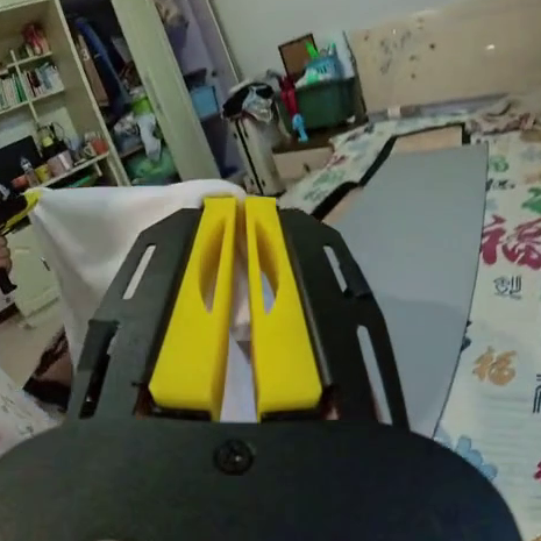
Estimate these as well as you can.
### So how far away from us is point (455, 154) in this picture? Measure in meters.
1.162 meters

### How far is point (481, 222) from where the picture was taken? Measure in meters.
0.744 meters

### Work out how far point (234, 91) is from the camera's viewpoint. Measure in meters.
2.409 meters

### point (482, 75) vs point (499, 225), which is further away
point (482, 75)

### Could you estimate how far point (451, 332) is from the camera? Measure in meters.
0.522 meters

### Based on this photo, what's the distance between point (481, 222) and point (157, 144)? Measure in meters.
2.542 meters

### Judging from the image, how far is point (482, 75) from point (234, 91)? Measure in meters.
1.872 meters

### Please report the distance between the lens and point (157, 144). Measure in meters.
2.552 meters

